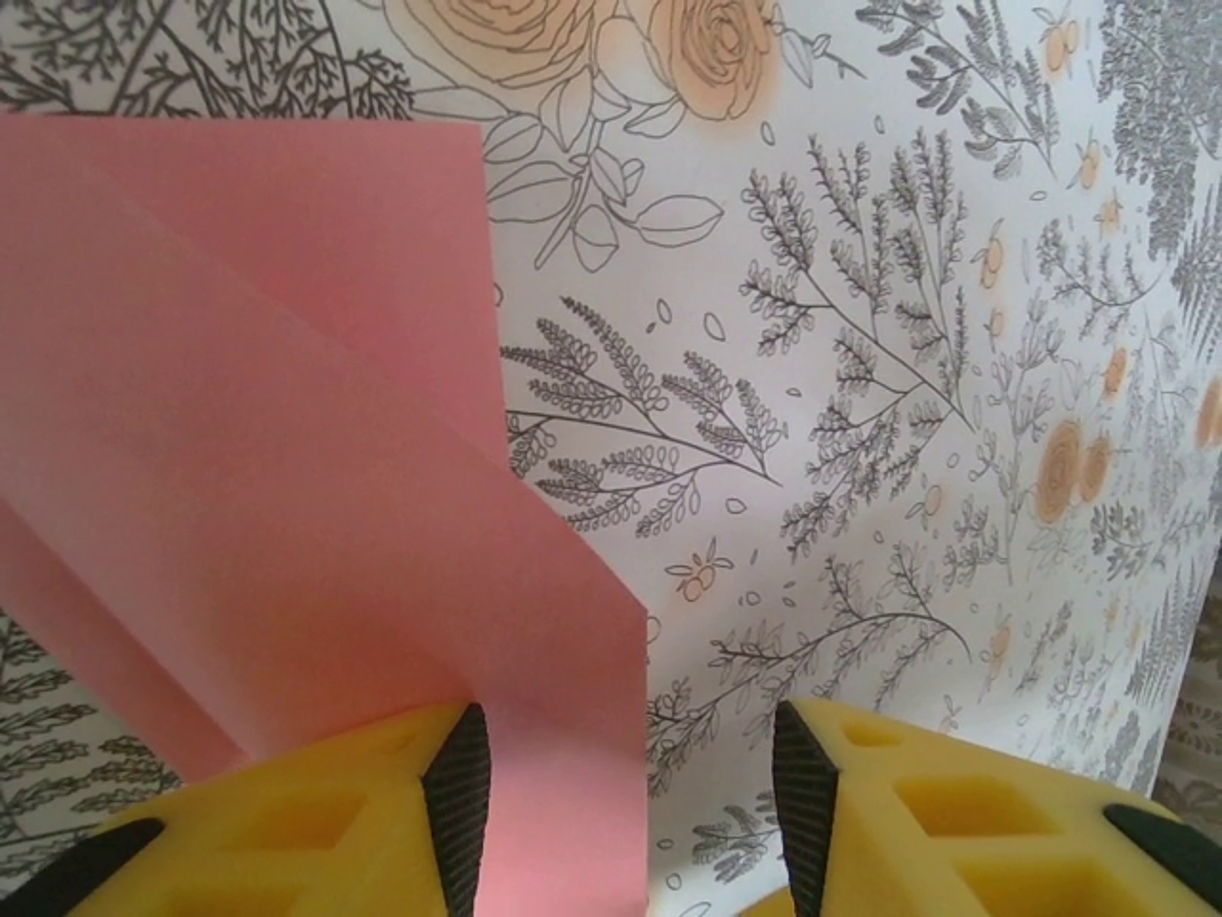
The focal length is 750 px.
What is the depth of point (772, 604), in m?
0.167
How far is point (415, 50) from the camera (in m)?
0.092
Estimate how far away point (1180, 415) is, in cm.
37.3
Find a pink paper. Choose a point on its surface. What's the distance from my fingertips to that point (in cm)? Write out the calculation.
Where the fingertips would meet: at (631, 732), depth ≈ 9.4 cm
Pink paper: at (298, 539), depth ≈ 8.6 cm
Ahead = object depth − fingertip depth = 8.6 − 9.4 = -0.8 cm
Right of the fingertips ≈ -3.9 cm
Down from the fingertips ≈ -2.5 cm
Total distance = √(ahead² + right² + down²) = √((-0.8)² + (-3.9)² + (-2.5)²) = 4.7 cm
